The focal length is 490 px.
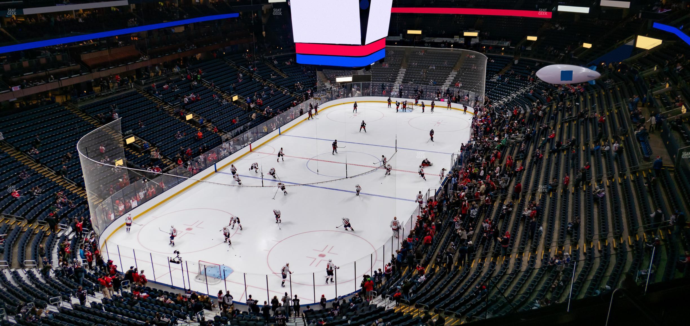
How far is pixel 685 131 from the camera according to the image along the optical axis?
1989cm

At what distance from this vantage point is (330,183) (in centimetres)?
2775

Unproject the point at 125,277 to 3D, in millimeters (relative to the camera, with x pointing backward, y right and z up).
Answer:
(-18375, -8209, -4270)

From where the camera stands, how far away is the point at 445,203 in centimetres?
2278

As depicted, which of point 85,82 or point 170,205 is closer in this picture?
point 170,205

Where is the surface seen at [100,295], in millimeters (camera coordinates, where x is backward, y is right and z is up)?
(-17359, -8621, -4681)

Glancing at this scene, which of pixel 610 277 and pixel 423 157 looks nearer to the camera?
pixel 610 277

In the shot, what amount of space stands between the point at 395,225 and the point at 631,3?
31.4 meters

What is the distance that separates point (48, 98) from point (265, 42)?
23738 millimetres

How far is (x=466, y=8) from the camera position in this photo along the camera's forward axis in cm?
5044

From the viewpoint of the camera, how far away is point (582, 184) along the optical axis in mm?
20828

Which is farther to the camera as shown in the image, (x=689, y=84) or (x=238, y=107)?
(x=238, y=107)

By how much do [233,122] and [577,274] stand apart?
28.8 meters

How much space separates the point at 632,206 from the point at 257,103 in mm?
29949

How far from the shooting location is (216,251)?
20922mm

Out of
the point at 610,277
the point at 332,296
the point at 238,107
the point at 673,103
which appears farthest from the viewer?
the point at 238,107

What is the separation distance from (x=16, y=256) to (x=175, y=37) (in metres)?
27.0

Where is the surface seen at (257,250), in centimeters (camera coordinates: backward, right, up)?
(-2095, -373, -375)

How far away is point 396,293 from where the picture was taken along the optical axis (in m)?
15.5

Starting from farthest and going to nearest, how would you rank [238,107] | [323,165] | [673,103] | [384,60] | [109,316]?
1. [384,60]
2. [238,107]
3. [323,165]
4. [673,103]
5. [109,316]

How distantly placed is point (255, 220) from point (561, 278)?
1485 cm

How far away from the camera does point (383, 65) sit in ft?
162

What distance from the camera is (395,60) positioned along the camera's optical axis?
49.0 m
